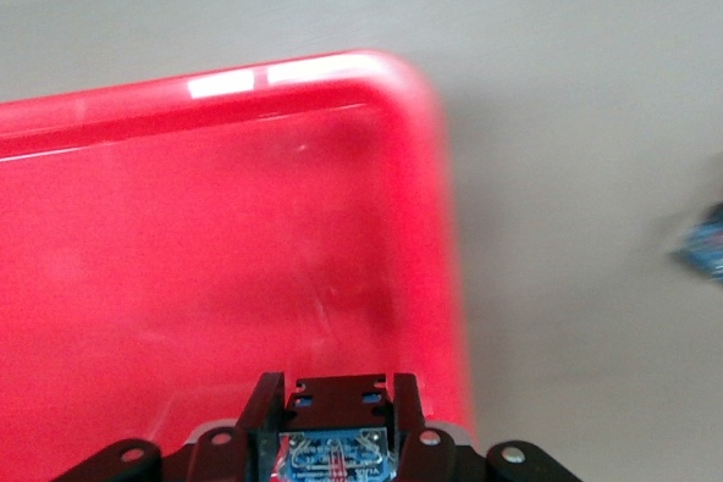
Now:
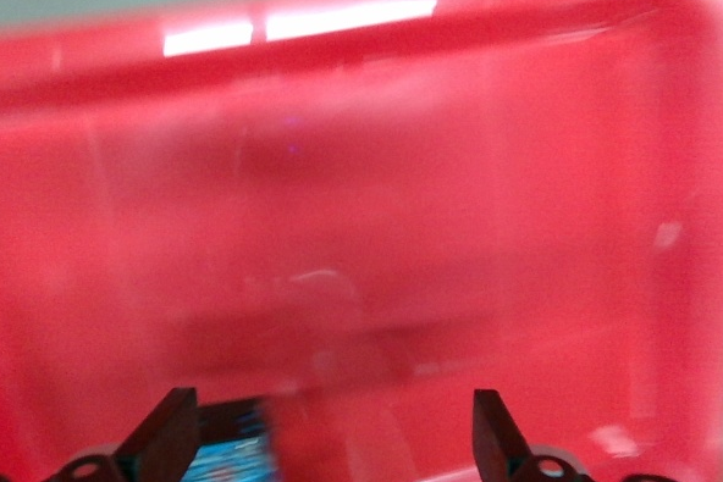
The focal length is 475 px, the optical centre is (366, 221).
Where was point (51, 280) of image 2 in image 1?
out of view
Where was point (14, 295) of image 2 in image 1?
out of view
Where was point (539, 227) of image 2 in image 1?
[302, 265]
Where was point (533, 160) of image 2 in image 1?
[290, 212]
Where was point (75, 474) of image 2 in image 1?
on the gripper
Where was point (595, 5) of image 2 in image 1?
[318, 93]
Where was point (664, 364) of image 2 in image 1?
[428, 381]
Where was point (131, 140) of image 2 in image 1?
out of view
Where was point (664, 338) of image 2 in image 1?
[426, 359]
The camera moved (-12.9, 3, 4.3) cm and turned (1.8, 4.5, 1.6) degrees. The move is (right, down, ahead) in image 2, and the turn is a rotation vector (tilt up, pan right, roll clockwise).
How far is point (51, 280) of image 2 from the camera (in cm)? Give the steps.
In image 1: out of view, so can't triangulate
Estimated depth ≈ 18.3 cm
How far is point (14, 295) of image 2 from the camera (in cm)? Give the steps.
In image 1: out of view, so can't triangulate
Estimated depth ≈ 18.2 cm
